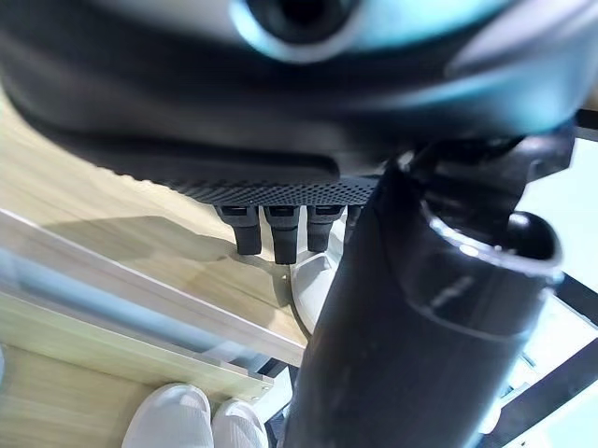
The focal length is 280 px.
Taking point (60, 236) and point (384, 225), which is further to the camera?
point (60, 236)

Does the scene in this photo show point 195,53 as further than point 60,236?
No

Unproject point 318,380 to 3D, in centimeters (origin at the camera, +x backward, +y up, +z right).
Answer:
(-7.5, -3.7, 0.2)

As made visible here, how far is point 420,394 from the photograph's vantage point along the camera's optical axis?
0.061 meters

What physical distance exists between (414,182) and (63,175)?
151 mm

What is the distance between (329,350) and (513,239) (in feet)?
0.156

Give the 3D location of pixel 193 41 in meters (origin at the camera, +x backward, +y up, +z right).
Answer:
(-0.043, 0.029, -0.017)

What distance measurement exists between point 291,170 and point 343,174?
0.012m

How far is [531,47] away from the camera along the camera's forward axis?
4.2cm

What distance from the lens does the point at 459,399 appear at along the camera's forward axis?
61 mm

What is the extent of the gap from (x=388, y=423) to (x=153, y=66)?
0.085 meters

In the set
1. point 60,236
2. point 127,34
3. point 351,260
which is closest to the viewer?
point 127,34

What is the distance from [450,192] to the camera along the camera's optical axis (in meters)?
0.056

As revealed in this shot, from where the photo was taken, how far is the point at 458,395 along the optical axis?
6.0 cm

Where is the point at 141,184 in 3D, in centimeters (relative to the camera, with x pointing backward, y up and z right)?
(-15.0, 2.8, -8.9)

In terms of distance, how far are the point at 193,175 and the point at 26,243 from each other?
0.344 feet

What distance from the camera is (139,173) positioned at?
0.064m

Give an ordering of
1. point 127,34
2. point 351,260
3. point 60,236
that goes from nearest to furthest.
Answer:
point 127,34 → point 351,260 → point 60,236

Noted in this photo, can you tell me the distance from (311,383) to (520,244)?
0.060 metres

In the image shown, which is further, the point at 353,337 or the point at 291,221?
the point at 291,221

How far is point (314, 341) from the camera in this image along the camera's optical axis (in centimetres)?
7.8

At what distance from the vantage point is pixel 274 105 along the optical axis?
50 mm

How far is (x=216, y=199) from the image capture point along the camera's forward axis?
9.1cm
